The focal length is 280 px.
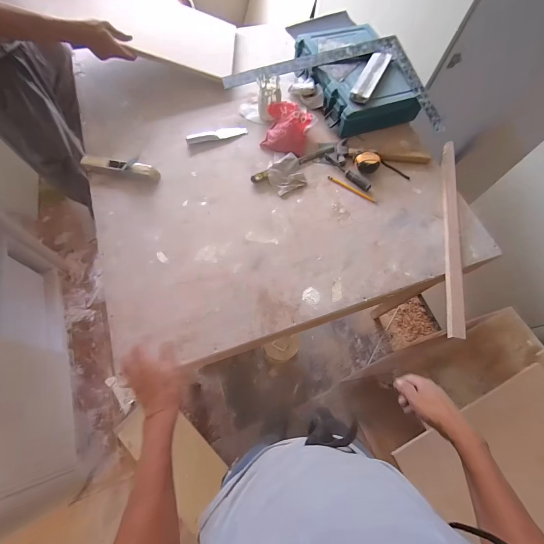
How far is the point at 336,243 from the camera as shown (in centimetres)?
78.3

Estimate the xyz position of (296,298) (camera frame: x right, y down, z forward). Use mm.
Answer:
(62, 66, 719)

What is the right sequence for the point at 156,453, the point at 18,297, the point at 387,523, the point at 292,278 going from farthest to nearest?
the point at 18,297 → the point at 292,278 → the point at 156,453 → the point at 387,523

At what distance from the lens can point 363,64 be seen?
91.2 centimetres

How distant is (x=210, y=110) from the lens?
0.93 m

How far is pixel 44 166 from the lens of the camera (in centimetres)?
114.3

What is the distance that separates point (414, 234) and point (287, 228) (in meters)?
0.36

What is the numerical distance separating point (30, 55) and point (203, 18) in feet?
2.07

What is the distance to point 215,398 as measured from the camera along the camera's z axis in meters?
1.31

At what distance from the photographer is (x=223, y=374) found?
4.470 feet

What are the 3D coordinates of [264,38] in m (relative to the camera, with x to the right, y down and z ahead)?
(-0.029, -0.857, 1.044)

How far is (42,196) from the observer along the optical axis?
5.541 ft

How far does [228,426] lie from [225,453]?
101 mm

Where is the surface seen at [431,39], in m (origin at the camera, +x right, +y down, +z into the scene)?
(0.623, -0.910, 1.112)

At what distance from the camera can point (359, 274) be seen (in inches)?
29.64

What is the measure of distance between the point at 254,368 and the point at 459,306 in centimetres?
93.4

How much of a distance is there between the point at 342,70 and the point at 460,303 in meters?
0.79

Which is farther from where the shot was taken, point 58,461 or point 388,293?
point 58,461

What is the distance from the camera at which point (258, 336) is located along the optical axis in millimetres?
677

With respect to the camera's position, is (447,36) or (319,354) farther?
(319,354)

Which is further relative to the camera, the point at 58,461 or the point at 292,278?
the point at 58,461

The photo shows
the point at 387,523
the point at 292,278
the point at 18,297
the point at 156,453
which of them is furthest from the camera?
the point at 18,297

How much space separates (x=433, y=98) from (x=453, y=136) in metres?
0.18
